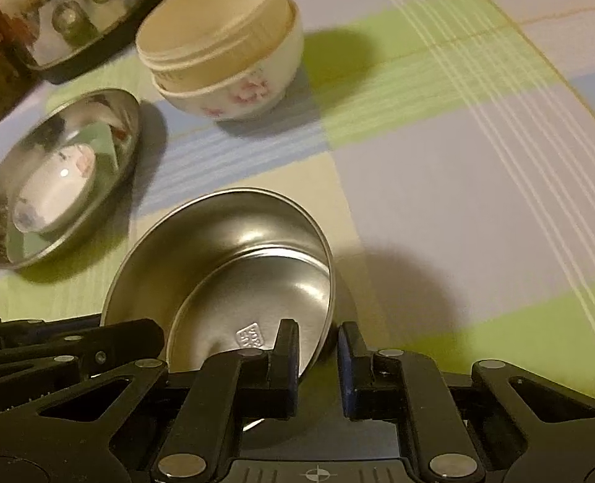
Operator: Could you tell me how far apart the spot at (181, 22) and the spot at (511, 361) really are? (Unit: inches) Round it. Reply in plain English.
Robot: About 13 inches.
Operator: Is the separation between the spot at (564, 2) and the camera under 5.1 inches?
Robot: No.
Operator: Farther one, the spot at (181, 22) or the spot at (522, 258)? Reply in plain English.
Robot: The spot at (181, 22) is farther.
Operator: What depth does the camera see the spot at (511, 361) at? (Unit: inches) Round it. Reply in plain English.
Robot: Its depth is about 8 inches.
